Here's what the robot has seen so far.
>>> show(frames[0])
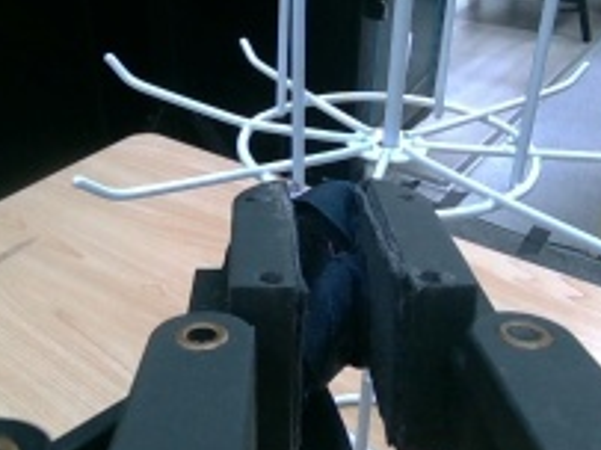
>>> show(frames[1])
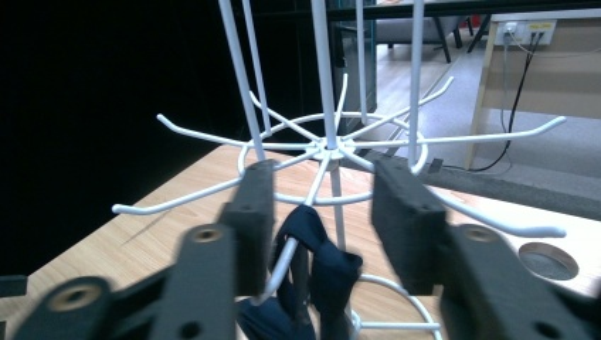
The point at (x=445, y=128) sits 6.2 feet from the camera.
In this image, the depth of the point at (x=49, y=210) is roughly 3.1 feet.
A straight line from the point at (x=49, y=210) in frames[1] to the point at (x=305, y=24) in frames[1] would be 3.7 feet long.
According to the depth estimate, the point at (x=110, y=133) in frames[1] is 3.4 feet from the camera.
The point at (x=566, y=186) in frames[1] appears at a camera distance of 4.3 feet.
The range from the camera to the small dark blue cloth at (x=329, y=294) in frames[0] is 0.3 feet.
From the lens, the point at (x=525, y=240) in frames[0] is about 5.6 feet away.
